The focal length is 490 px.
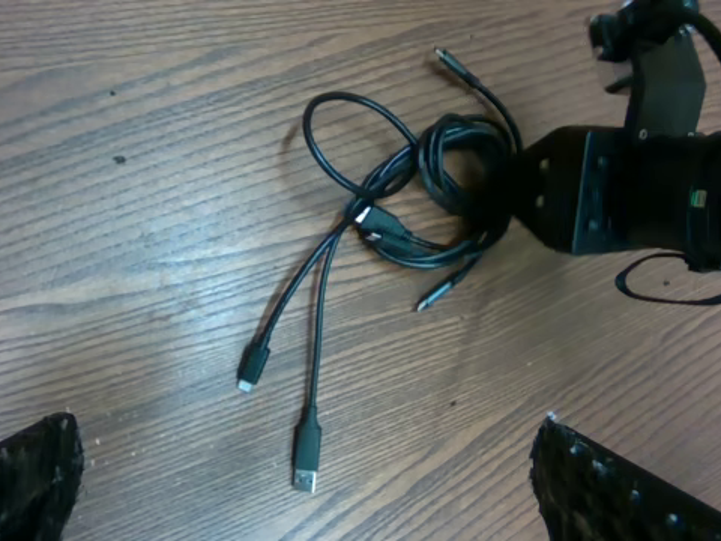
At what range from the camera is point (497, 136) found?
1.208ft

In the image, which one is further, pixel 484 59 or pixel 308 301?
pixel 484 59

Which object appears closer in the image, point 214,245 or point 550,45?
point 214,245

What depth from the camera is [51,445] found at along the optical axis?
80mm

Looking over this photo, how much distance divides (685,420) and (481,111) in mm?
302

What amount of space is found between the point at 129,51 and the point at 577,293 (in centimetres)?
35.6

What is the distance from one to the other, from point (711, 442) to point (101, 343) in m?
0.48

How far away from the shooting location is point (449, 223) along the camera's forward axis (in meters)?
0.35

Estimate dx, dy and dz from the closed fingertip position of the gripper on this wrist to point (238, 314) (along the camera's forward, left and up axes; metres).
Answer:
(0.188, 0.062, 0.008)

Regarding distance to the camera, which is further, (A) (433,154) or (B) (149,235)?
(A) (433,154)

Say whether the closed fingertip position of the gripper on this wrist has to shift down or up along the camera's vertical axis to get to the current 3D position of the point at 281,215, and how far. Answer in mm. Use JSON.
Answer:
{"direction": "up", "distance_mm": 68}

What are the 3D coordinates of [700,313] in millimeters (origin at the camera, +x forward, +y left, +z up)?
(447, -293, -37)

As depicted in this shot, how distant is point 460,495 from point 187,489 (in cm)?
17.7

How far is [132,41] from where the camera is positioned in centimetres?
27.7

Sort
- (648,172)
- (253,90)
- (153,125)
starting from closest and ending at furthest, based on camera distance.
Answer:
(648,172)
(153,125)
(253,90)

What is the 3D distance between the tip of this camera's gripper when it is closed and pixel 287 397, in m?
0.20

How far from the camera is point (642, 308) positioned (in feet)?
1.38

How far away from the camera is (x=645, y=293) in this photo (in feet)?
1.39

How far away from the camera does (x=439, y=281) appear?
343 mm

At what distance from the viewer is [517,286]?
1.214 feet

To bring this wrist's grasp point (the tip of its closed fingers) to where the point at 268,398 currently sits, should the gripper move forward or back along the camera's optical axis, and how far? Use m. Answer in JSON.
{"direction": "forward", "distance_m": 0.189}

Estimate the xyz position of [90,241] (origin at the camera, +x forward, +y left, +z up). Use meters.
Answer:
(0.254, 0.148, 0.016)

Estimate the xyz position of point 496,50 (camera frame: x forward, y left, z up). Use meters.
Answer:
(0.392, -0.105, 0.172)

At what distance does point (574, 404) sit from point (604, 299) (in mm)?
88

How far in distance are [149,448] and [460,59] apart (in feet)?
1.12

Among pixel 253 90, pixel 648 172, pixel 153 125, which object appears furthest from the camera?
pixel 253 90

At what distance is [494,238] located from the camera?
34.9 centimetres
